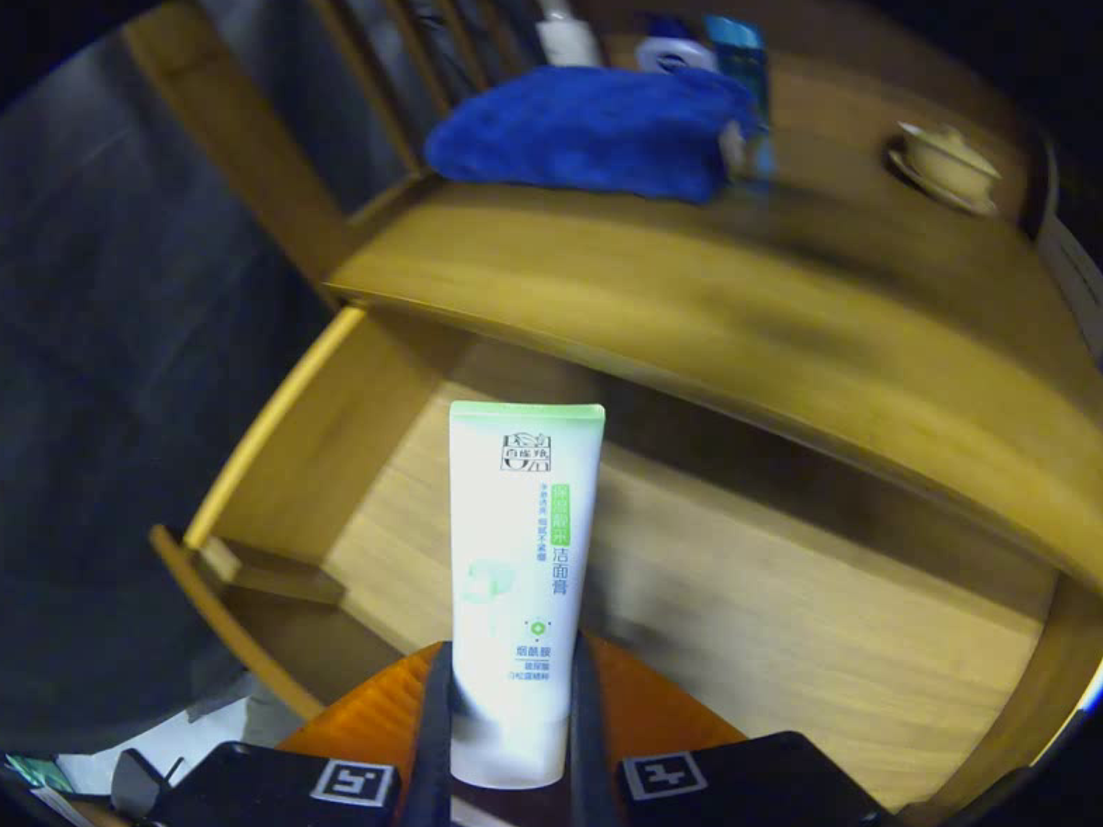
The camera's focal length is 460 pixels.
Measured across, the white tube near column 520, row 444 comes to 3.2cm.
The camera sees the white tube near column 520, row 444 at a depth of 11.0cm.
